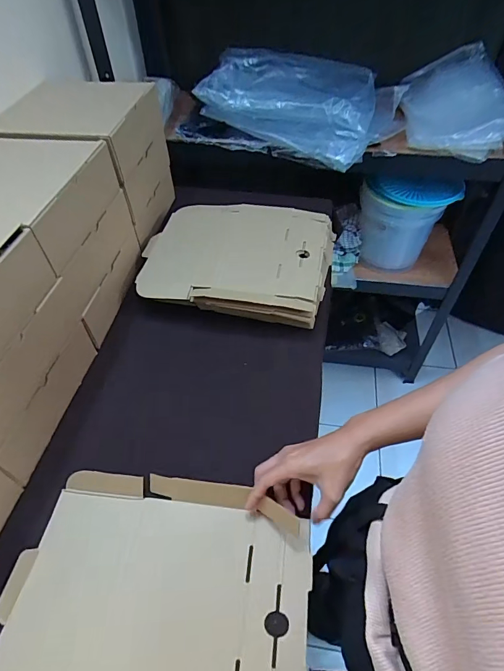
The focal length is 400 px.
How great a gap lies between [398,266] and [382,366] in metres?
0.442

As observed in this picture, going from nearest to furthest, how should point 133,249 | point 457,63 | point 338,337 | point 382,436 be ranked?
point 382,436
point 133,249
point 457,63
point 338,337

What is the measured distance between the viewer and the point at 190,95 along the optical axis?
0.882 metres

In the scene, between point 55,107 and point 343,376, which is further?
point 343,376

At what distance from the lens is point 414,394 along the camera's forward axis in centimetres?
41.7

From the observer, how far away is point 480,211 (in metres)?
1.209

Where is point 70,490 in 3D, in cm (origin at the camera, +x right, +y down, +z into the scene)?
(-21.1, 18.1, 46.2)

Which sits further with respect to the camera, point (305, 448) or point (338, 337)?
point (338, 337)

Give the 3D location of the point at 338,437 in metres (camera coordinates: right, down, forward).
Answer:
(0.091, 0.108, 0.418)

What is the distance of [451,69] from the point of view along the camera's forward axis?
924mm

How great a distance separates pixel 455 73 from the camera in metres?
0.916

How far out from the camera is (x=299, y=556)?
41.3cm

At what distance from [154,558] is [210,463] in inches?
5.42

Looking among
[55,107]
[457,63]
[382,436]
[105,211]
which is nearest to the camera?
[382,436]

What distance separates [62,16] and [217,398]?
0.732m

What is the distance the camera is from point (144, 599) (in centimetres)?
39.5

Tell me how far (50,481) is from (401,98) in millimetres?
1057

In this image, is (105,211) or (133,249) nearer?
(105,211)

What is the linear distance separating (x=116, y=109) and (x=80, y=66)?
0.138 m

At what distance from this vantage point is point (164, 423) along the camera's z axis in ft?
1.746

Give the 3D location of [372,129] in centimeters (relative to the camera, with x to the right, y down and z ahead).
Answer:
(26.1, -44.8, 86.2)

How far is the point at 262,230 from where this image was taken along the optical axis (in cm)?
71.6

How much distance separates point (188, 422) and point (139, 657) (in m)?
0.251
